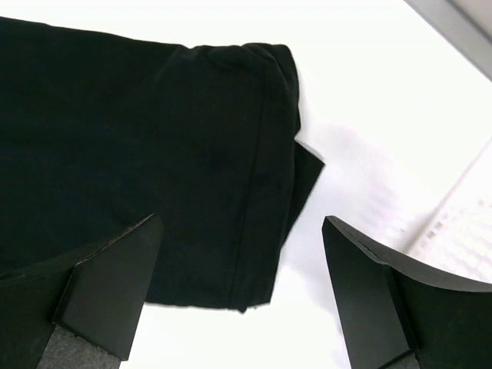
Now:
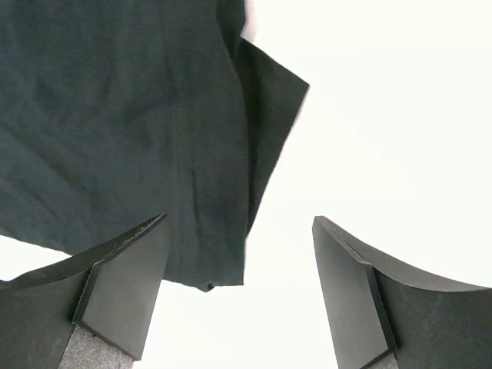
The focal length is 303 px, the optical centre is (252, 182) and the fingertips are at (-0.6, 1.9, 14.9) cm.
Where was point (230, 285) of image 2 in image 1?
[259, 304]
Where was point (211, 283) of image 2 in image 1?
[246, 305]
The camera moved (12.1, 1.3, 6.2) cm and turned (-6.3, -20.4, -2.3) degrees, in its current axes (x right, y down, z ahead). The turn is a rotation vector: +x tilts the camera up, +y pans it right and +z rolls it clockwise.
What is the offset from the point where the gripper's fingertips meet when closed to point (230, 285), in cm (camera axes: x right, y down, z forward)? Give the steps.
Same point in image 1: (259, 304)
Lens distortion: small
Without the rotation = (259, 304) rotated by (6.3, 20.4, 2.3) degrees = (366, 276)
Parallax in x = 366 - 230 = 136 px
Pixels from centre = 366 - 252 = 114 px
Depth = (focal length * move right - pixels from centre * move ahead) / parallax = (303 * 12.1 - 114 * 6.2) / 136 = (3666.3 - 706.8) / 136 = 2959.5 / 136 = 21.8 cm
Right of the camera = (x - centre x) * depth / focal length = (230 - 252) * 21.8 / 303 = -1.6 cm
Down from the camera = (y - centre y) * depth / focal length = (285 - 182) * 21.8 / 303 = 7.4 cm
Offset = (right, down, depth) - fingertips = (-1.6, 7.4, 21.8) - (-0.6, 1.9, 14.9) = (-1.0, 5.5, 6.9) cm
Between the fingers? no
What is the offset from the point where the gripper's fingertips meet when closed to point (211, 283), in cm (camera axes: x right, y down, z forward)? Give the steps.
Same point in image 1: (246, 305)
Lens distortion: small
Without the rotation = (246, 305) rotated by (6.3, 20.4, 2.3) degrees = (351, 275)
Parallax in x = 351 - 211 = 140 px
Pixels from centre = 351 - 252 = 99 px
Depth = (focal length * move right - pixels from centre * move ahead) / parallax = (303 * 12.1 - 99 * 6.2) / 140 = (3666.3 - 613.8) / 140 = 3052.5 / 140 = 21.8 cm
Right of the camera = (x - centre x) * depth / focal length = (211 - 252) * 21.8 / 303 = -2.9 cm
Down from the camera = (y - centre y) * depth / focal length = (283 - 182) * 21.8 / 303 = 7.3 cm
Offset = (right, down, depth) - fingertips = (-2.9, 7.3, 21.8) - (-0.6, 1.9, 14.9) = (-2.3, 5.4, 6.9) cm
Between the fingers? no
